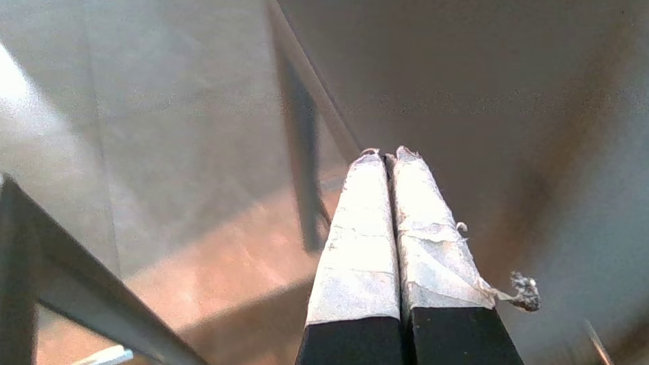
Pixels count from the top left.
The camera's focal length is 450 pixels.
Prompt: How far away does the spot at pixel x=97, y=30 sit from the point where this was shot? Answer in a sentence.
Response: Looking through the camera, the spot at pixel x=97, y=30 is about 139.9 centimeters away.

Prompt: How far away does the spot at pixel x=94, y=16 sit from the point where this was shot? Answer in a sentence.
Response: Looking through the camera, the spot at pixel x=94, y=16 is about 144.6 centimeters away.

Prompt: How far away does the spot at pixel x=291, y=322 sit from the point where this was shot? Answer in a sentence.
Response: Looking through the camera, the spot at pixel x=291, y=322 is about 82.6 centimeters away.

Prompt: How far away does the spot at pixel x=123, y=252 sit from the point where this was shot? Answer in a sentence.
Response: Looking through the camera, the spot at pixel x=123, y=252 is about 92.0 centimeters away.

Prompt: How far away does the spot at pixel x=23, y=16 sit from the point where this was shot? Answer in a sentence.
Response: Looking through the camera, the spot at pixel x=23, y=16 is about 144.5 centimeters away.

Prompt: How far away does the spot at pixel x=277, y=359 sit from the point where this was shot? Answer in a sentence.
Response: Looking through the camera, the spot at pixel x=277, y=359 is about 78.4 centimeters away.

